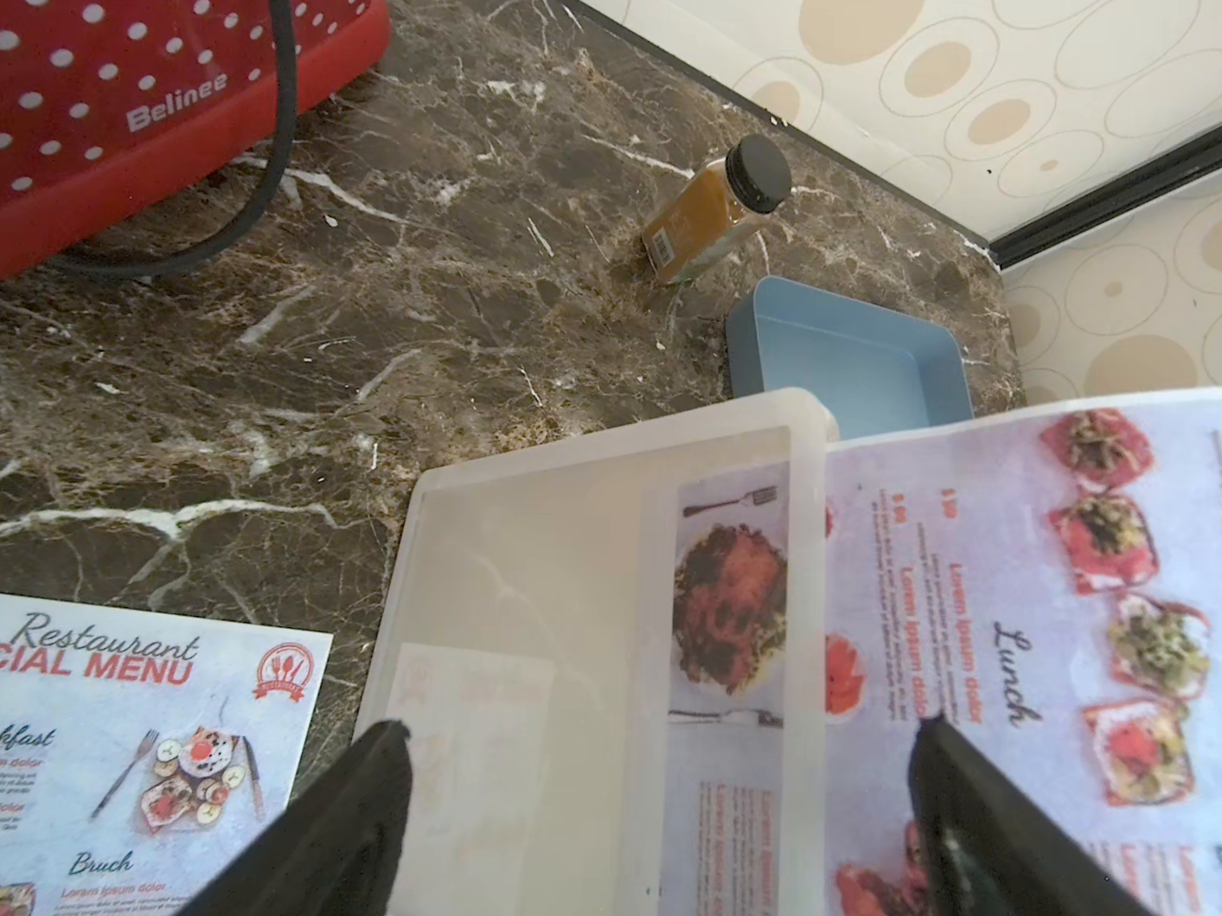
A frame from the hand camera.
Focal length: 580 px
Taking the blue-grey tray at <880, 366> as reference, the red polka-dot toaster appears on the left side in the photo.
Toward the blue-grey tray at <880, 366>, the small bottle must move in the image in this vertical direction: down.
To reach the small bottle, the red polka-dot toaster would have to move horizontally in the image, toward the right.
The way the blue-grey tray at <880, 366> must go, vertically in the frame, to land at the red polka-dot toaster is up.
toward the blue-grey tray at <880, 366>, the camera-relative depth direction for the red polka-dot toaster: farther
Compared with the red polka-dot toaster, the small bottle is, in distance from the camera, farther.
